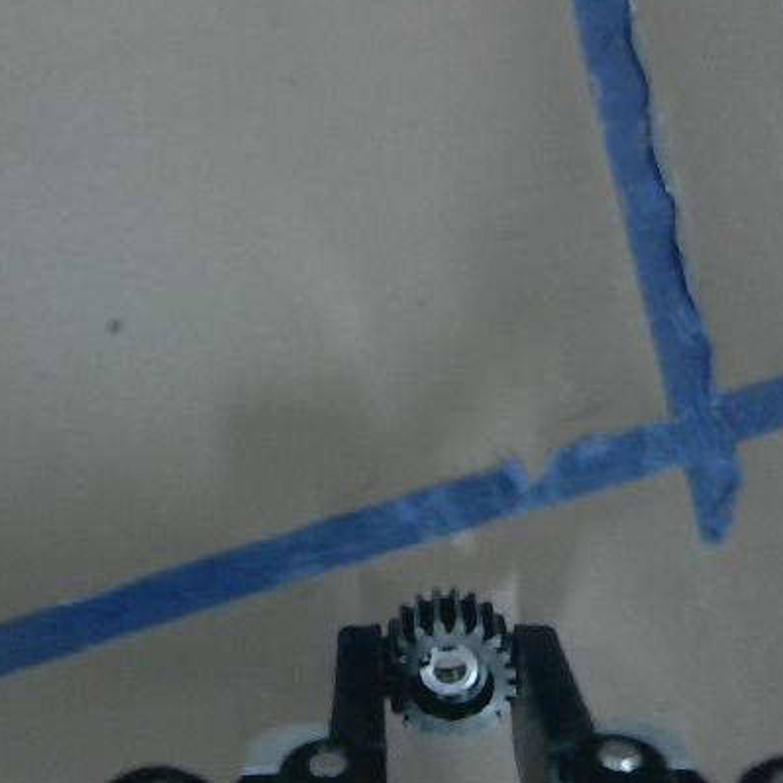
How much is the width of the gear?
approximately 1.9cm
